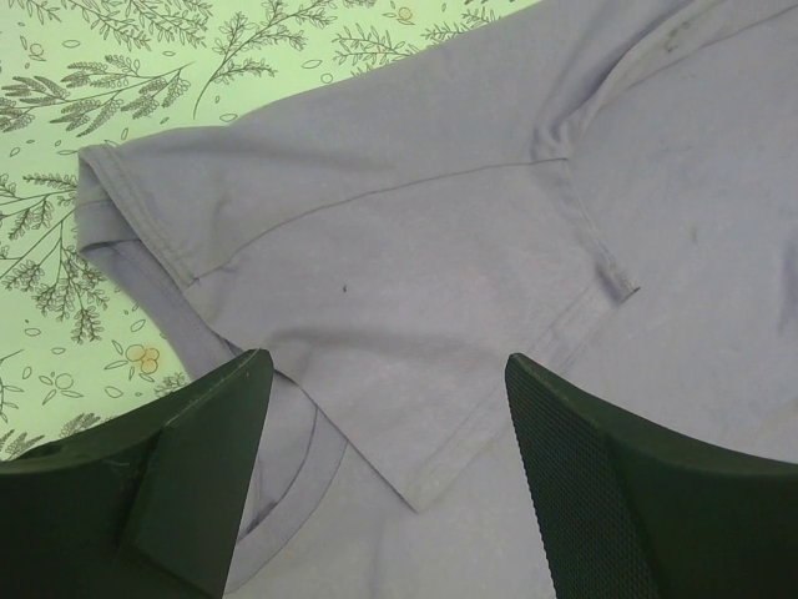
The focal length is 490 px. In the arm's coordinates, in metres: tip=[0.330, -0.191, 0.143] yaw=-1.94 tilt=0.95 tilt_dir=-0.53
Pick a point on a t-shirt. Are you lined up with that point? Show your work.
T-shirt: at (428, 217)
Where the gripper would land, going straight down: (339, 347)
Gap right in the picture ≈ 0.049 m
Gap up in the picture ≈ 0.075 m
Picture right, in the arm's axes = (cos(yaw), sin(yaw)) = (cos(-1.94), sin(-1.94)) = (-0.361, -0.933)
Picture up, in the arm's axes = (-sin(yaw), cos(yaw)) = (0.933, -0.361)
Move = gap right × picture right + gap up × picture up = 0.049 × (-0.361, -0.933) + 0.075 × (0.933, -0.361) = (0.052, -0.073) m
Target = tip + move = (0.330, -0.191) + (0.052, -0.073) = (0.382, -0.264) m
Length of the move = √(0.052² + (-0.073)²) = 0.090 m
Lined up (within 0.02 m)? 0.090 ≥ 0.02, so no
